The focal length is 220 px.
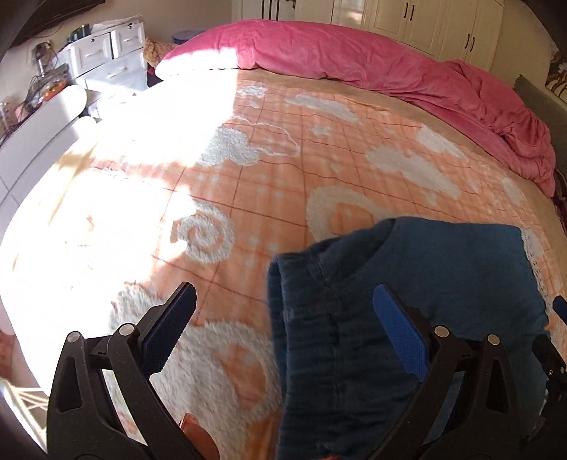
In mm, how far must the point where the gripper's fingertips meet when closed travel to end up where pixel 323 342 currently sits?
54

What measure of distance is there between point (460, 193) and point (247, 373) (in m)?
0.395

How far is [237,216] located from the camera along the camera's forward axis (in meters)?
0.217

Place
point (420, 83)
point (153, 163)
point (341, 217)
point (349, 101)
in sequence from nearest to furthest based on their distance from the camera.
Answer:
1. point (341, 217)
2. point (153, 163)
3. point (349, 101)
4. point (420, 83)

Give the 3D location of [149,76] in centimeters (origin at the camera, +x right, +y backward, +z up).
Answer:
(-86.3, -96.4, 97.2)

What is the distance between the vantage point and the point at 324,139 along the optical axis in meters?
0.315

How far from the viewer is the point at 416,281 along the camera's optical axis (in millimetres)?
162

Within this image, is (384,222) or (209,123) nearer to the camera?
(384,222)

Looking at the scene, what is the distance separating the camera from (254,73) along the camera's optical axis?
0.525 meters

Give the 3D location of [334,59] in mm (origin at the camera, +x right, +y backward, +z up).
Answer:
(152, -496, 493)

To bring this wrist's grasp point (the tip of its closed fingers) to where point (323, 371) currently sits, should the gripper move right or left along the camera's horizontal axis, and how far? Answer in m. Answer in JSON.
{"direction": "right", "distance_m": 0.027}

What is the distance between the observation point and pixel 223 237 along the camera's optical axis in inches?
7.96

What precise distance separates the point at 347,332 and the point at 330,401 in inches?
2.06

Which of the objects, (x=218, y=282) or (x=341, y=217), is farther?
(x=341, y=217)

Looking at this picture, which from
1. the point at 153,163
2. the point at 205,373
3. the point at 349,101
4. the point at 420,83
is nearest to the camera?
the point at 205,373

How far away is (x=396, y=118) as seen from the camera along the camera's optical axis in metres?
0.382

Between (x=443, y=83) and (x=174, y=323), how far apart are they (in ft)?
2.821

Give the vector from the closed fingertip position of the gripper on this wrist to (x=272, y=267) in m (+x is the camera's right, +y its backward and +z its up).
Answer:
(-0.008, -0.049, 0.001)

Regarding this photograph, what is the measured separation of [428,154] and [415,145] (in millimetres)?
33

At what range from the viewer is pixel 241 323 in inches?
6.14

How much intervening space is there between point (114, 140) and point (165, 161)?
0.547 feet

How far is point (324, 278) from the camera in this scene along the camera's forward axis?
164mm

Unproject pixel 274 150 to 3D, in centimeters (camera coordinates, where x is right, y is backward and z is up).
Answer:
(-1.2, -28.3, 10.2)

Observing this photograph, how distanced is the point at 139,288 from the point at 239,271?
0.096 meters

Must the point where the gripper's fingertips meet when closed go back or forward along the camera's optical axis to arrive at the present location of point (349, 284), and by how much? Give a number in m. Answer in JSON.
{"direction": "forward", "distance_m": 0.031}

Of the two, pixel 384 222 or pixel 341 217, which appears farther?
pixel 341 217

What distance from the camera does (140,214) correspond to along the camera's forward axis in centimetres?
20.7
